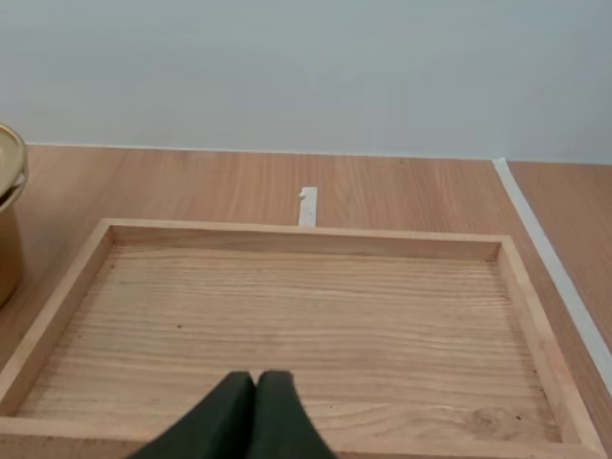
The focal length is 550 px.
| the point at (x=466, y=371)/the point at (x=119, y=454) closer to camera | the point at (x=119, y=454) |
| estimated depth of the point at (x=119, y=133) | 48.8 cm |
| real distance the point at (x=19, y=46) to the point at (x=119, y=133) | 10.0 cm |
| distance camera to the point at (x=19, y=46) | 44.6 cm |
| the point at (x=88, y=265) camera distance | 32.3 cm |
